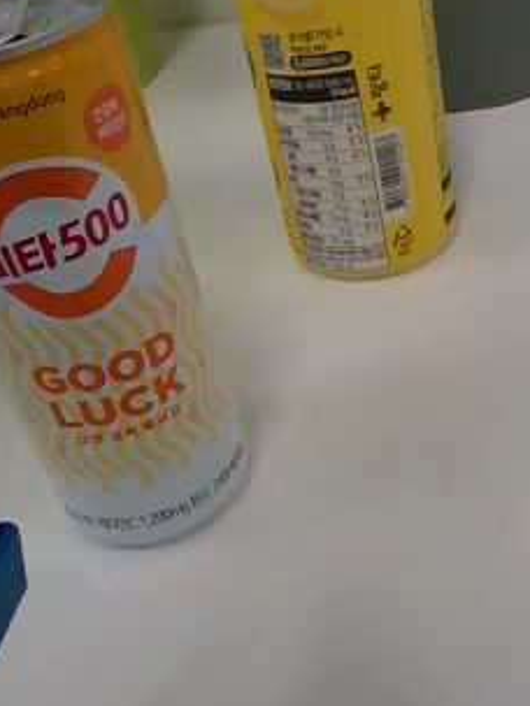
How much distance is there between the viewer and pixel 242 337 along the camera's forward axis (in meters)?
0.312

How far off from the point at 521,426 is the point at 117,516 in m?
0.110

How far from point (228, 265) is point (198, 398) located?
13.4 centimetres

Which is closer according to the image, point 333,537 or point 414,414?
point 333,537

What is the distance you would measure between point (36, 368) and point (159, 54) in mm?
429

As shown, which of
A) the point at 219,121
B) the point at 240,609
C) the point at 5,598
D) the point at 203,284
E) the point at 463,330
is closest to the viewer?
the point at 5,598

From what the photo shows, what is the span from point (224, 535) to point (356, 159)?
127mm

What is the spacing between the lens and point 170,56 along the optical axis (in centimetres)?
58.1

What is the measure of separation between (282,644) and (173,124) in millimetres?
336

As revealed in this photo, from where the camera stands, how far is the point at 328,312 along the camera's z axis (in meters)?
0.314

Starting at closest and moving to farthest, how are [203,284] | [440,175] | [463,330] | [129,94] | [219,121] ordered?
[129,94] < [463,330] < [440,175] < [203,284] < [219,121]

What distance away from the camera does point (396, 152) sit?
0.293 meters

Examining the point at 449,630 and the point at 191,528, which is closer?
the point at 449,630

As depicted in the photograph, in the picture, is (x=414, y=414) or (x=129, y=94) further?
(x=414, y=414)

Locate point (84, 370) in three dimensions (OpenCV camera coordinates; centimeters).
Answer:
(-3.9, 0.3, 20.8)

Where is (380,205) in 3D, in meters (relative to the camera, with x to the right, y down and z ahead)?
(0.039, -0.050, 0.302)

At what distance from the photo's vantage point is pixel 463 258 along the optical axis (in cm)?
32.3

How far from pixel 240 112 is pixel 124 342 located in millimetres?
301

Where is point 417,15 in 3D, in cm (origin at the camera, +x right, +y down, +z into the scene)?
(4.7, -10.6, 27.5)

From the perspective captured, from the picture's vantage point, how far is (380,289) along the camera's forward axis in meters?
0.319

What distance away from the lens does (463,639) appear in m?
0.203

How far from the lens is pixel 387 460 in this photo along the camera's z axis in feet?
0.827

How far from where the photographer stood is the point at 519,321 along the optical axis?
287 millimetres
